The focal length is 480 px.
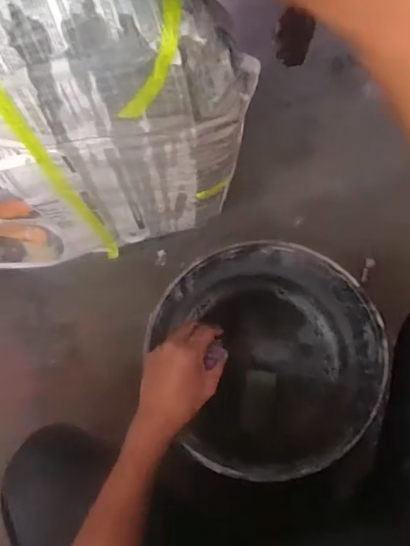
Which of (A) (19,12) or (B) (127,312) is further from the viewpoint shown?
(B) (127,312)

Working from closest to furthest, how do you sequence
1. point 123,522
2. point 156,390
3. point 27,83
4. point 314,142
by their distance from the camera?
1. point 27,83
2. point 123,522
3. point 156,390
4. point 314,142

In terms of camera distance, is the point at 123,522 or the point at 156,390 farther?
the point at 156,390

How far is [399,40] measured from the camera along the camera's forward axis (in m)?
0.256

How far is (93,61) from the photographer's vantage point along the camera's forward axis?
39.6 cm

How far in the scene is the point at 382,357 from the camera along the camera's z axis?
61.0 centimetres

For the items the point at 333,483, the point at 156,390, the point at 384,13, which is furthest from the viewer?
the point at 333,483

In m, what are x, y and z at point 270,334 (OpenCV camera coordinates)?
(0.125, 0.116, 0.917)

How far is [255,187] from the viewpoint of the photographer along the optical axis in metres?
0.953

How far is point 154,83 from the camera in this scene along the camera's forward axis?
439mm

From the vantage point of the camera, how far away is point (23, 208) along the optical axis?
631 millimetres

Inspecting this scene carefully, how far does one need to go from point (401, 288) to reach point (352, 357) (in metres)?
0.210

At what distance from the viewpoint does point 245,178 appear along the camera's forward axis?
952 mm

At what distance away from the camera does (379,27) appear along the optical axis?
0.831 ft

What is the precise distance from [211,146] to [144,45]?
16.6 centimetres

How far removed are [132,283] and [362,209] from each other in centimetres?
46.6

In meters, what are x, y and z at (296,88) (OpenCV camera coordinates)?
(0.167, -0.337, 0.858)

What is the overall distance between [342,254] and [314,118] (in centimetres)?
26.5

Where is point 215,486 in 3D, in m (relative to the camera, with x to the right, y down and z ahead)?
(0.015, 0.312, 0.719)

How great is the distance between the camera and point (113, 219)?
71.2 centimetres

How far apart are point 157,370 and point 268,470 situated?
177 millimetres

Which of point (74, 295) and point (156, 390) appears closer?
point (156, 390)

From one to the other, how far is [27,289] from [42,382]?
0.178 metres
